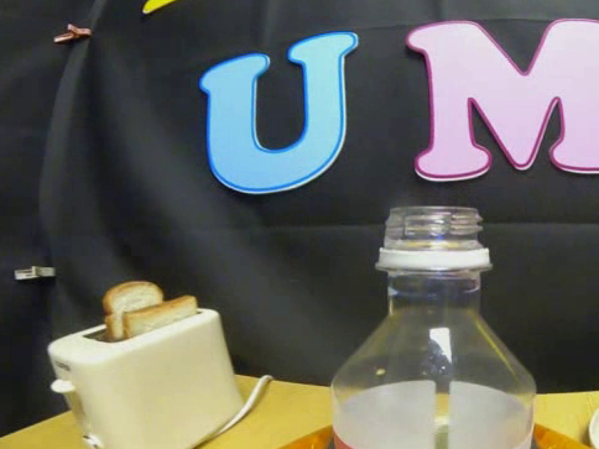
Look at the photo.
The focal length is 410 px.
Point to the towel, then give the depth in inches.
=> I can't see the towel here.
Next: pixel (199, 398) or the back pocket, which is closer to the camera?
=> I don't see a back pocket.
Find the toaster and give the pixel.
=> (150, 402)
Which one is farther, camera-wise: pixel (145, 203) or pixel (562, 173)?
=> Pixel (145, 203) is farther.
